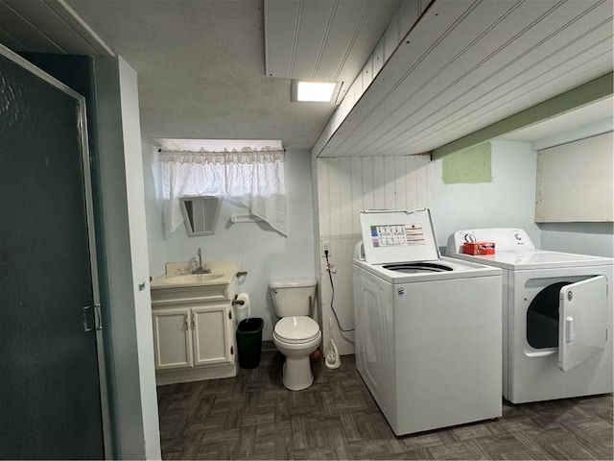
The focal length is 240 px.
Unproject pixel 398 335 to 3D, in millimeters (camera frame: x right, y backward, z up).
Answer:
(537, -1433, -616)

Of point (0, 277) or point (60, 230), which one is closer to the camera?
point (0, 277)

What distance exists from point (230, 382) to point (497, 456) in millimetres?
1817

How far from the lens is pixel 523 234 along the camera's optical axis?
7.57ft

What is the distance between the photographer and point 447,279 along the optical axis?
1452mm

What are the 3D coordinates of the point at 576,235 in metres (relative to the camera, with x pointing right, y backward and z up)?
(2.51, -2.28, -0.05)

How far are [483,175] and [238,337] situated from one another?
9.43 ft

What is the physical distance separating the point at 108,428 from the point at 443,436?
1809mm

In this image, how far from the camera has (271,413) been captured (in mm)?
1685

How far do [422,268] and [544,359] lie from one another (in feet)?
3.19

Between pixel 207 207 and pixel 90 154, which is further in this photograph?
pixel 207 207

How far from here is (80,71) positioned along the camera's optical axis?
1.05 metres

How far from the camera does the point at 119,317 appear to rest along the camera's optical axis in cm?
114

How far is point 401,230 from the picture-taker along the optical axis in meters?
2.00

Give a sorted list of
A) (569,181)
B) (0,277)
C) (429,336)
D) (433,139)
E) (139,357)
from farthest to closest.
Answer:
(569,181) > (433,139) > (429,336) > (139,357) > (0,277)

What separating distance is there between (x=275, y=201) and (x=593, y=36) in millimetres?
2130

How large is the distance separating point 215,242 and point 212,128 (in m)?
1.11

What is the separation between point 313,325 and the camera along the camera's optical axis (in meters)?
2.06

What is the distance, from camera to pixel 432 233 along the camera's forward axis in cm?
201

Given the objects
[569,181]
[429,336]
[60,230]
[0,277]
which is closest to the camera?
[0,277]

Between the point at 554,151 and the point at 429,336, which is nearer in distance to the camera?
the point at 429,336

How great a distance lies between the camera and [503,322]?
1.70 meters

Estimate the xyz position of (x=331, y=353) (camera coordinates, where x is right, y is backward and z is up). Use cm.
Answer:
(23, -225, -113)
